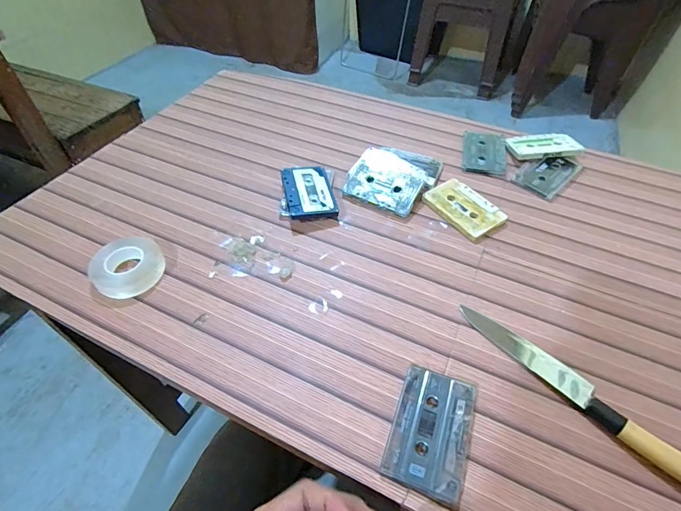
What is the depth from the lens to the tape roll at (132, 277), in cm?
44.4
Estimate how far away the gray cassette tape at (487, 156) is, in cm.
60.4
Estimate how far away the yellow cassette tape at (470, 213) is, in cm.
52.2
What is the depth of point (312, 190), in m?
0.519
